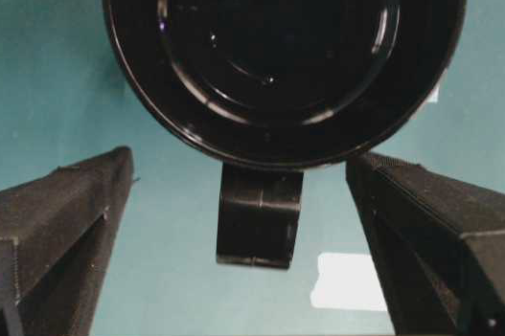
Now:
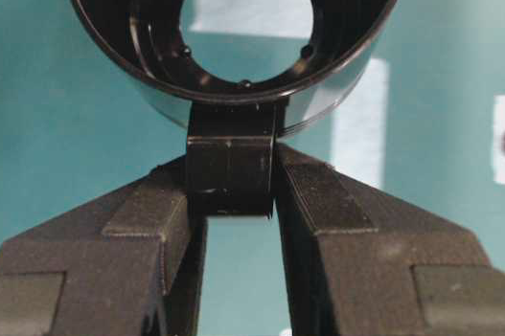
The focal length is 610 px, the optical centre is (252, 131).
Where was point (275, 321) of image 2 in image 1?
[311, 242]
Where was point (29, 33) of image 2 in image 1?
out of view
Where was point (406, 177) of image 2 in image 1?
[470, 84]
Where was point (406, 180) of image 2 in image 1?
[470, 88]
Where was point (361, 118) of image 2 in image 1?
hidden
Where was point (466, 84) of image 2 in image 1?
out of view
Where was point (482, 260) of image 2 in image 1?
on the gripper
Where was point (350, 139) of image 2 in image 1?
hidden
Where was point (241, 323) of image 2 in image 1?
hidden
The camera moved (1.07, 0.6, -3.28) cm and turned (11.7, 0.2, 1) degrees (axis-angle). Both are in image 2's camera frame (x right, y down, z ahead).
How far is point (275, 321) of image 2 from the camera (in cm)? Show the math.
Match in image 1: (311, 242)
Lens distortion: small
With the camera's turn undone = (311, 242) rotated by (-11.7, -0.2, -1) degrees = (316, 376)
Shift in y = 376 - 321 = 55 px
Pixels from centre = 376 - 131 = 245 px
Depth = (focal length * move down - pixels from centre * move ahead) / shift = (610 * 0.6 - 245 * (-3.28)) / 55 = (366 - (-803.6)) / 55 = 1169.6 / 55 = 21.3 cm
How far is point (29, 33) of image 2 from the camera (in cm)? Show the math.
Match in image 1: out of view, so can't triangulate
Depth by eye ≈ 22.2 cm
